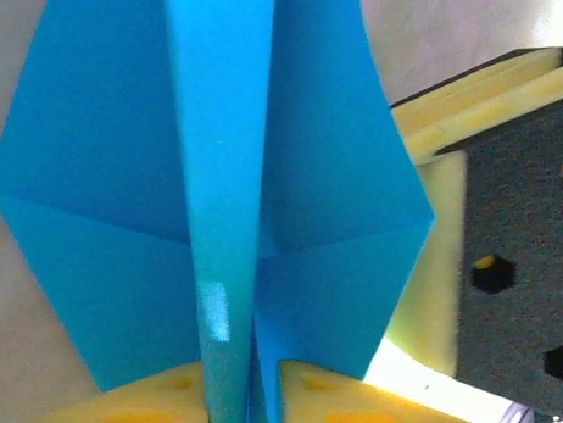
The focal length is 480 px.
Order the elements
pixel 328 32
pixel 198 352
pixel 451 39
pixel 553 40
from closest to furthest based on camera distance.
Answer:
pixel 328 32 < pixel 198 352 < pixel 451 39 < pixel 553 40

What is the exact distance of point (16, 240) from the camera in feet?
0.23

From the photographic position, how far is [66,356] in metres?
0.08

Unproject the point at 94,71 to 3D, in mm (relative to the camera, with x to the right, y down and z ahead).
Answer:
(-26, -20, 65)

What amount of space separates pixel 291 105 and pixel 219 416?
43 mm

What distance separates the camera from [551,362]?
75 millimetres

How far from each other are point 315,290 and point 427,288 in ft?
0.05

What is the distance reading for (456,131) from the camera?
7.6 centimetres

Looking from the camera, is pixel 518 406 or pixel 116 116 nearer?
pixel 116 116

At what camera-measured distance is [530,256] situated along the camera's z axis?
0.07m

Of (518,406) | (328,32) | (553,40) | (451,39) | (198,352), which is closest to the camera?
(328,32)

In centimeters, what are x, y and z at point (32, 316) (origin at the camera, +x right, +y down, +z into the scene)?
(-4.2, 1.8, 7.8)

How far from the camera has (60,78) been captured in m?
0.07

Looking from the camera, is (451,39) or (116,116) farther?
(451,39)

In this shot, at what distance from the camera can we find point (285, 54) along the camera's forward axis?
0.200ft

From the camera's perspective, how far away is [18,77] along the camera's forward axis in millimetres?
68

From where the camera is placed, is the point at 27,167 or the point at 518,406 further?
the point at 518,406

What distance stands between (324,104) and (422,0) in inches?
3.31

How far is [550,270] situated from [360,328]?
0.092 feet

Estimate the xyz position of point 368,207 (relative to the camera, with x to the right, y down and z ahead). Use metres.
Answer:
(0.012, -0.001, 0.069)

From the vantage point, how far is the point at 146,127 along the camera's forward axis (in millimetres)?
66

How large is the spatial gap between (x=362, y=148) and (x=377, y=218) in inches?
0.41

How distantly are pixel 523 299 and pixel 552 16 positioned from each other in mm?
157
